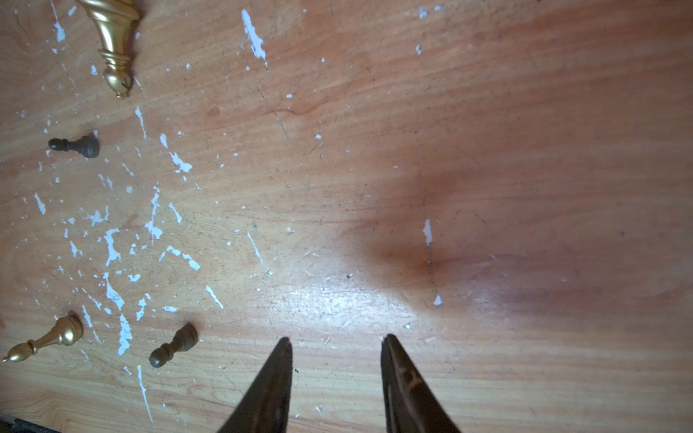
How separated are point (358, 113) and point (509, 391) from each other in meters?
0.151

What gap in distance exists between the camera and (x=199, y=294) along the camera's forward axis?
17.7 cm

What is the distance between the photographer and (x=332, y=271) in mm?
142

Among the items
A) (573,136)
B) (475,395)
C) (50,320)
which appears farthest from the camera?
(50,320)

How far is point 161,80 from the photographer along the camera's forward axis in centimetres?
16.3

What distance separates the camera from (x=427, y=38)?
0.112 m

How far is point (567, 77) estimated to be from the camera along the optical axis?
9.9 cm

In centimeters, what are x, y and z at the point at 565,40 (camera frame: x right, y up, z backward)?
(9.1, 6.4, -9.8)

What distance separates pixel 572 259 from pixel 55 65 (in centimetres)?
36.3

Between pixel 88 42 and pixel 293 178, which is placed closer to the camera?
pixel 293 178

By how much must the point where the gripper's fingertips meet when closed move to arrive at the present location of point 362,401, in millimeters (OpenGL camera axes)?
(14, -56, -52)

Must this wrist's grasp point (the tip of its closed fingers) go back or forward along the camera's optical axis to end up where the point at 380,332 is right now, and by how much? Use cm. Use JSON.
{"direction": "forward", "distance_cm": 4.2}

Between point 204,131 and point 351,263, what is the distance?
4.80 inches

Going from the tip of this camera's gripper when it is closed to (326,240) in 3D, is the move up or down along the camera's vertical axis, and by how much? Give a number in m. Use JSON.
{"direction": "up", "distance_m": 0.035}

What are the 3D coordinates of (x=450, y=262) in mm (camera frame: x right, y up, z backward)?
(56, -24, -121)

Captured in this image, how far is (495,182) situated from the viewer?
0.111m

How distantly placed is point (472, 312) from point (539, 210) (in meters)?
0.054

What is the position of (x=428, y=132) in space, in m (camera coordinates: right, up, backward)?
(0.043, 0.035, -0.117)

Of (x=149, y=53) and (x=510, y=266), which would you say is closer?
(x=510, y=266)

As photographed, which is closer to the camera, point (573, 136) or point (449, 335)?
point (573, 136)

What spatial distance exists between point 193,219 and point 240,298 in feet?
0.198

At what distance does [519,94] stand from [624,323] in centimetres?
10.2

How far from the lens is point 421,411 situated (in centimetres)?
6.2

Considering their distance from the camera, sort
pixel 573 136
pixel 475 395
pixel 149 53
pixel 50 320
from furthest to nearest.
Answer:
pixel 50 320, pixel 149 53, pixel 475 395, pixel 573 136

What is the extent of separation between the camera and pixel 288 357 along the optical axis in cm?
8.6

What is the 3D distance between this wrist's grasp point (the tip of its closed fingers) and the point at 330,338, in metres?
0.057

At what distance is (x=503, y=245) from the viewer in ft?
0.372
